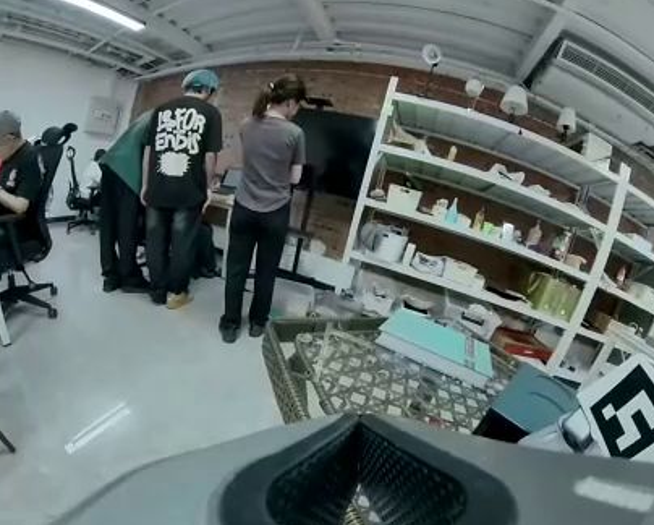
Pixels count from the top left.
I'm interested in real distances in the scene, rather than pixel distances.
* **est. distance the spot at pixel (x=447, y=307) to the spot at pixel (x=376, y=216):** 114 centimeters
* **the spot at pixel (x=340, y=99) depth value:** 237 centimeters
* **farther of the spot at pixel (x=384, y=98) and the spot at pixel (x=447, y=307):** the spot at pixel (x=384, y=98)
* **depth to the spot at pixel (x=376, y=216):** 237 centimeters
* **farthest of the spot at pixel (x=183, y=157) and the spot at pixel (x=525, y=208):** the spot at pixel (x=525, y=208)
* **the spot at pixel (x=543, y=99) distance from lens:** 158 centimeters
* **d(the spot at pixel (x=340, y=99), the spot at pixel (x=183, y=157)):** 174 centimeters
